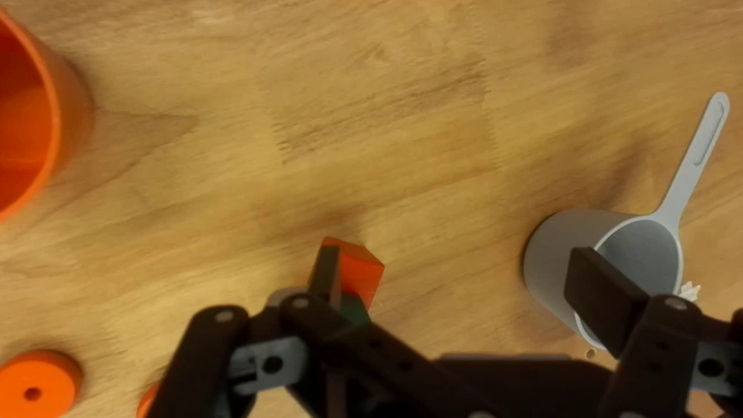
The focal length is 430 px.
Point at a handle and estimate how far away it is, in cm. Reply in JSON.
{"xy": [689, 170], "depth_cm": 25.7}
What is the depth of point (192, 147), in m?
0.214
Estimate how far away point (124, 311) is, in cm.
22.0
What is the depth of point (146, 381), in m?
0.231
